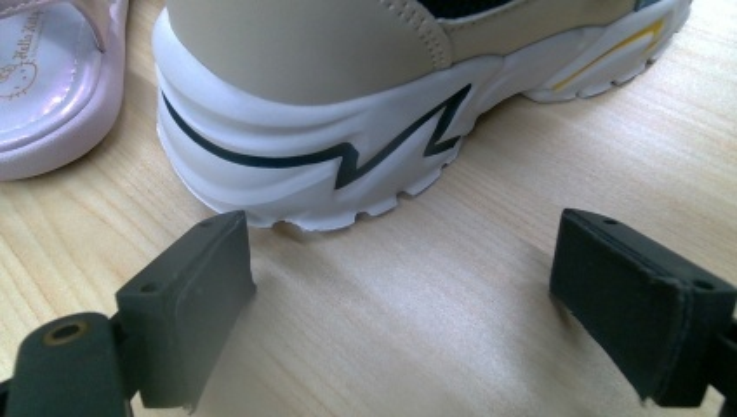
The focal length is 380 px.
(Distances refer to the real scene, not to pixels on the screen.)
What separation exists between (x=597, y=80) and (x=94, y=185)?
168mm

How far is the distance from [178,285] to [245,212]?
3.8cm

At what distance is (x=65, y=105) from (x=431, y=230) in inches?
4.58

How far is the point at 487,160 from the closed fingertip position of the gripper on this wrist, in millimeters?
39

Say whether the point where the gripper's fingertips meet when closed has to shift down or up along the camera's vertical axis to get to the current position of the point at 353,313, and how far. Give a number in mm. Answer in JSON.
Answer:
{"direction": "down", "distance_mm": 19}

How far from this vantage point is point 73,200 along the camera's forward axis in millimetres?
115

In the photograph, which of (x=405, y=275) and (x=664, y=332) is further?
(x=405, y=275)

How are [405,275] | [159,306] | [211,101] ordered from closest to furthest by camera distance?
[159,306] < [211,101] < [405,275]

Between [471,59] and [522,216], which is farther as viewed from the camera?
[522,216]

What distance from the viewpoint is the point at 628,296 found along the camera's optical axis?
68 millimetres

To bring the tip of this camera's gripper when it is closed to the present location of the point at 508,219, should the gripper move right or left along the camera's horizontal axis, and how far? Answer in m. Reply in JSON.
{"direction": "right", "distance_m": 0.033}

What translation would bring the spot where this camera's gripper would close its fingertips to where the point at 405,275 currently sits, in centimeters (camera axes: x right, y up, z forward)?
(0.2, -1.0, -0.9)

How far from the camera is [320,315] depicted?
3.86 inches

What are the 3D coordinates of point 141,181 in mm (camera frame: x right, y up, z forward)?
(-71, 9, 118)

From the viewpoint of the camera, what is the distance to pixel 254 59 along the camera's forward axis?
0.074 metres

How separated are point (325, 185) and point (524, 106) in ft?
0.266

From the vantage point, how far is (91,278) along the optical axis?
10.3 centimetres

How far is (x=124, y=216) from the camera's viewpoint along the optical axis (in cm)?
11.2

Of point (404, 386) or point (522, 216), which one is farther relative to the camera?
point (522, 216)

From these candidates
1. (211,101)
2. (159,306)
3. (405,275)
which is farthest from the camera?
(405,275)

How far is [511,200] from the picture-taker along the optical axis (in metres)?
0.114

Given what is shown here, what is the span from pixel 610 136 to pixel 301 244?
107 mm

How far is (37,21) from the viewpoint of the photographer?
13.3 cm

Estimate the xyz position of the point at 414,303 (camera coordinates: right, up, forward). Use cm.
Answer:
(1.3, -2.5, 9.9)

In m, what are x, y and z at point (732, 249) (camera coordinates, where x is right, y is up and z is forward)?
(0.104, -0.011, 0.106)

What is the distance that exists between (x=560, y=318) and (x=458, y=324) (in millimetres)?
27

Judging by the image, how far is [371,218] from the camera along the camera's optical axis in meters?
0.111
